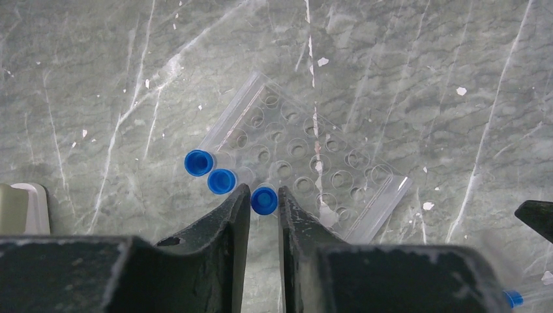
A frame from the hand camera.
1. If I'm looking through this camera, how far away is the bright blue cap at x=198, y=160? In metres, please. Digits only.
0.143
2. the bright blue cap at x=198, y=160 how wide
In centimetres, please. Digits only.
1.5
